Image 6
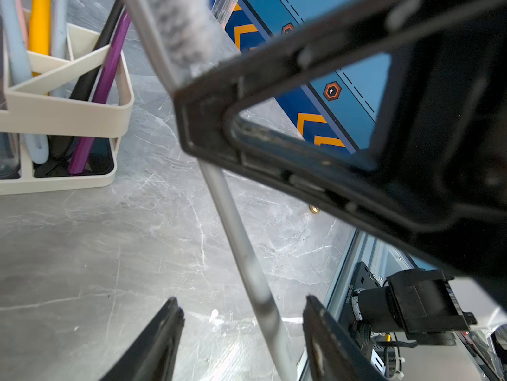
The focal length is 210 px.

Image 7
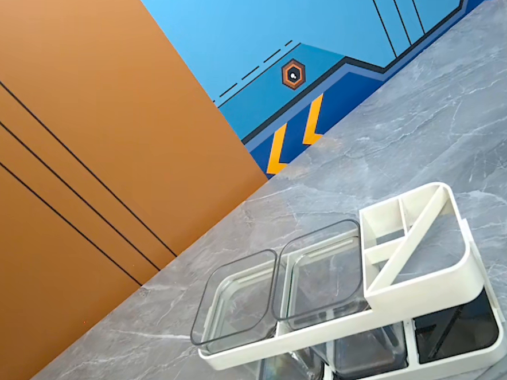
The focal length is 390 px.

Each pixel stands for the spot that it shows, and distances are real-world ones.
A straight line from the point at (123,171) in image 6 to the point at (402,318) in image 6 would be 0.42 m long.
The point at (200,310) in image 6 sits 0.24 m from the camera.
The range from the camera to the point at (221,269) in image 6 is 0.27 m.
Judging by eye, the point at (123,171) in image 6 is 0.25 m from the camera.
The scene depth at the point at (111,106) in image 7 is 0.60 m.
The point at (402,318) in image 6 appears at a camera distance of 0.31 m.
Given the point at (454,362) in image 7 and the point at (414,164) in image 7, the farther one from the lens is the point at (414,164) in image 7.
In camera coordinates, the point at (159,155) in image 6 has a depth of 0.29 m.
